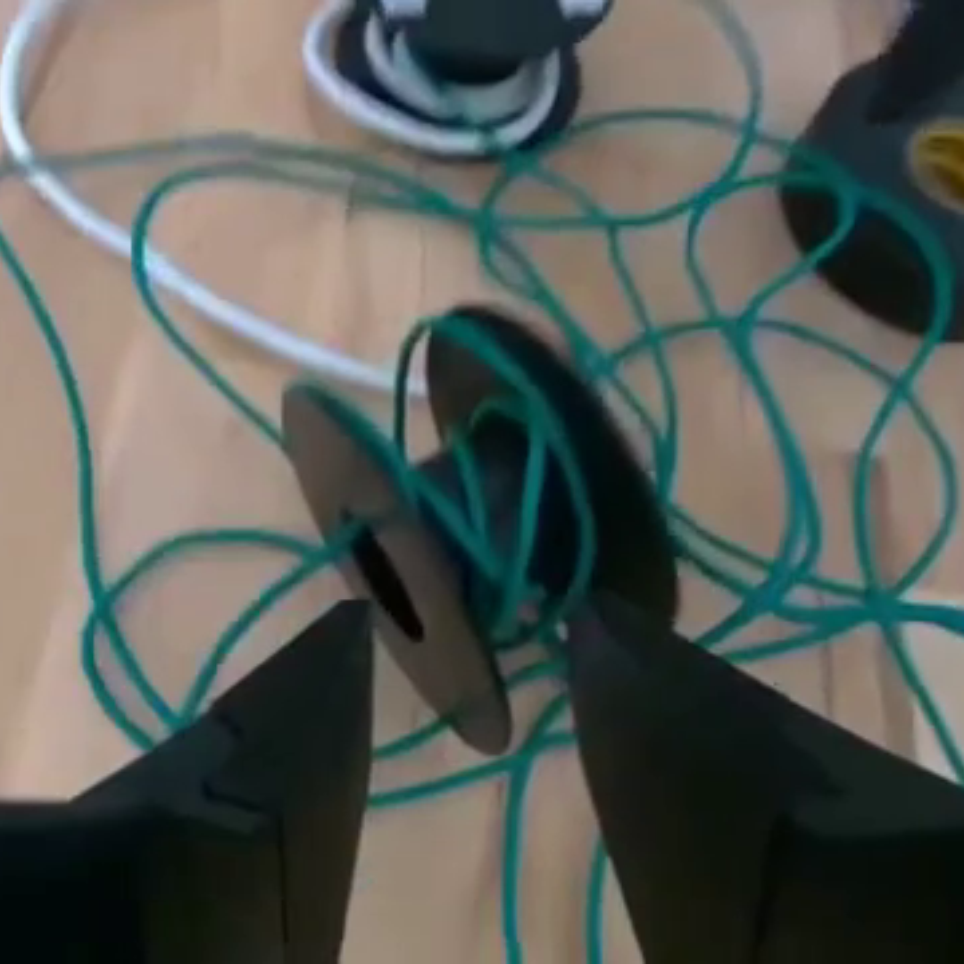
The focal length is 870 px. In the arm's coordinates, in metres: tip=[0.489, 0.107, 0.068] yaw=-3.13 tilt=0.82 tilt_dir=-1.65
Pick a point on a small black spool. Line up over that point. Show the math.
Small black spool: at (469, 510)
Spot straight below the gripper: (436, 710)
Error right in the image ~ 0.002 m
Error up in the image ~ 0.024 m
Image right, in the arm's axes = (cos(yaw), sin(yaw)) = (cos(-3.13), sin(-3.13)) = (-1.000, -0.012)
Image up, in the arm's axes = (-sin(yaw), cos(yaw)) = (0.012, -1.000)
Move = error right * image right + error up * image up = 0.002 * (-1.000, -0.012) + 0.024 * (0.012, -1.000) = (-0.002, -0.024) m
Goal = tip + move = (0.489, 0.107) + (-0.002, -0.024) = (0.487, 0.083) m
Length of the move = sqrt((-0.002)**2 + (-0.024)**2) = 0.024 m
Already lined up (within 0.02 m)? 0.024 >= 0.02, so no
